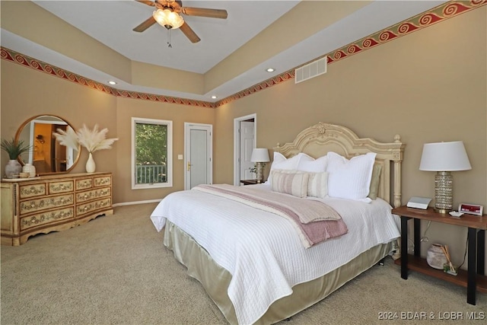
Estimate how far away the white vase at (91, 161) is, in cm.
443.6
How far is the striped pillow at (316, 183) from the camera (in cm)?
278.9
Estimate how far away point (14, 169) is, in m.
3.295
